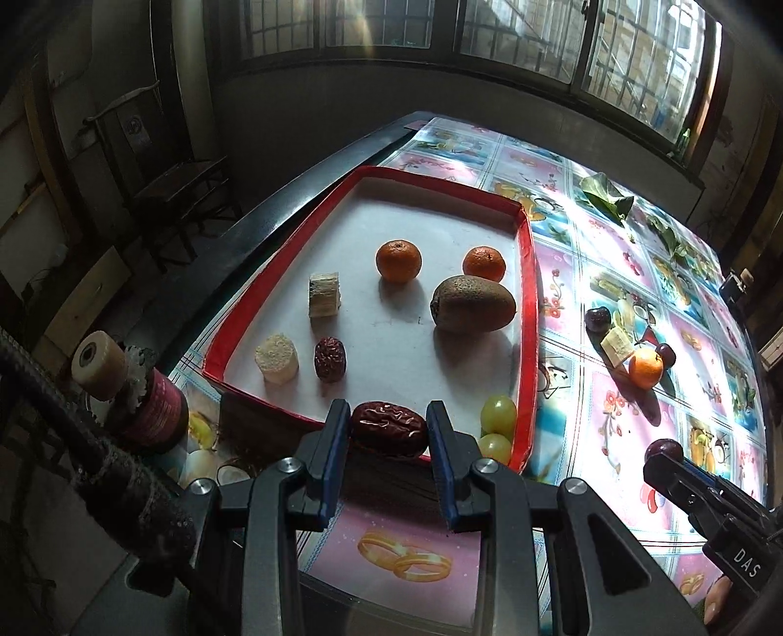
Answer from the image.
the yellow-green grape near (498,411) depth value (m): 0.166
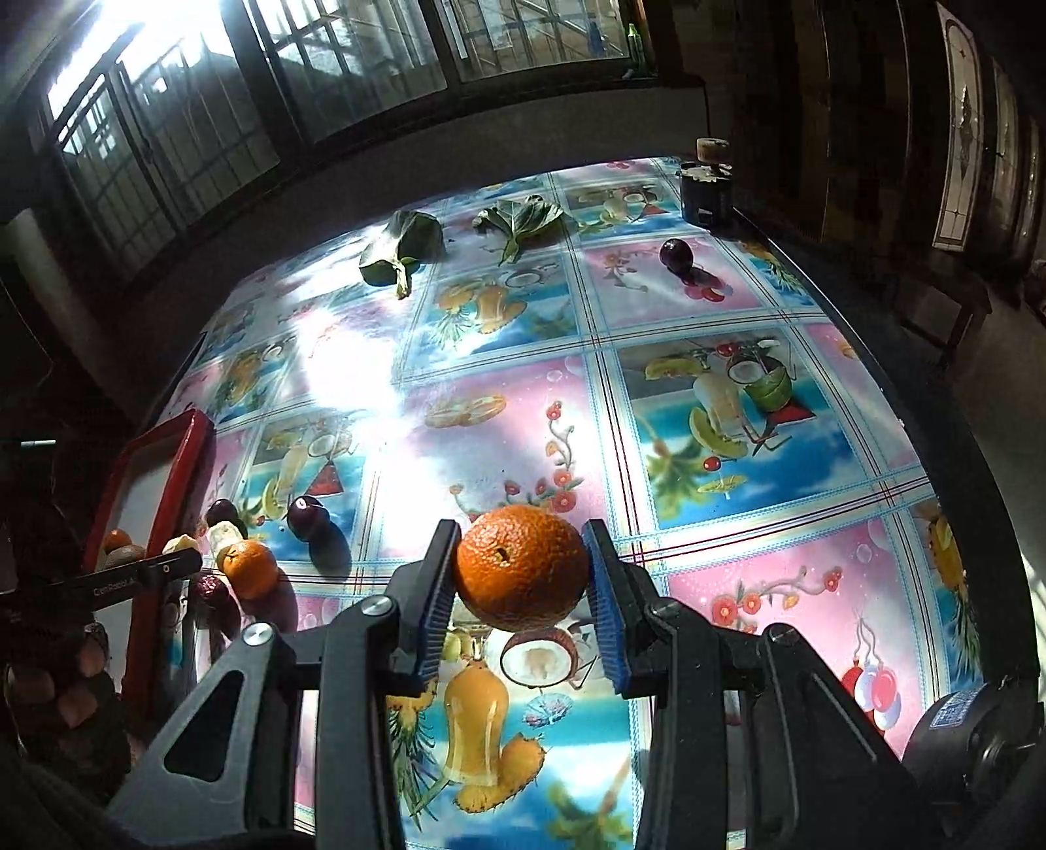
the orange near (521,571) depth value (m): 0.096
